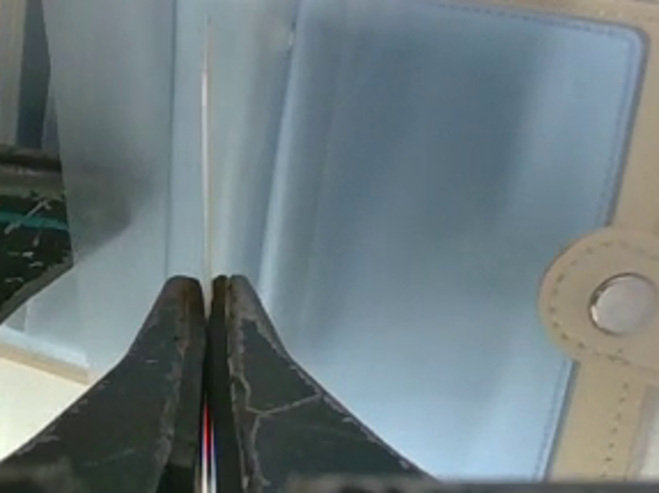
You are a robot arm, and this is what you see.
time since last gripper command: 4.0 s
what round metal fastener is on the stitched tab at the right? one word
Snap

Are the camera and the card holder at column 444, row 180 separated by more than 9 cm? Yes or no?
yes

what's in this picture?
A close-up from behind dark, worn gripper fingers, facing translucent bluish plastic sleeves and a beige stitched edge with a snap button.

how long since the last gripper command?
4.0 s

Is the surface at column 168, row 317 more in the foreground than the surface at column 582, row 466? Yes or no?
yes

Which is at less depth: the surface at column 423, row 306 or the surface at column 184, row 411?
The nearer one is the surface at column 184, row 411.

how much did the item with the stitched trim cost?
Can't tell its price from a photo.

